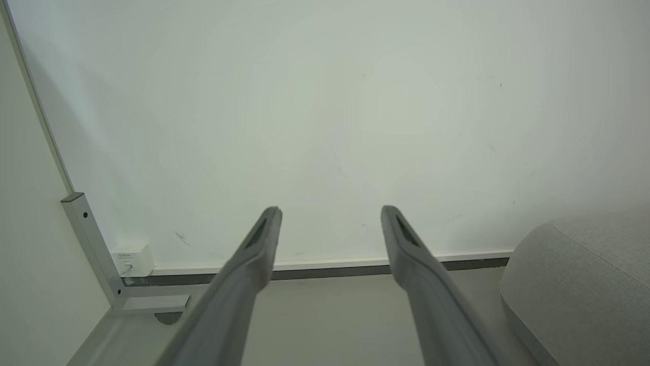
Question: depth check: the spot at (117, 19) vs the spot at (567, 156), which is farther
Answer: The spot at (567, 156).

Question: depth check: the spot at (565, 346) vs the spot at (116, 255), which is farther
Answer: The spot at (116, 255).

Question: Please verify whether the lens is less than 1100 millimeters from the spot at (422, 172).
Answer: Yep.

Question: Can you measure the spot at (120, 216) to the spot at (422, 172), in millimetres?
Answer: About 861 millimeters.

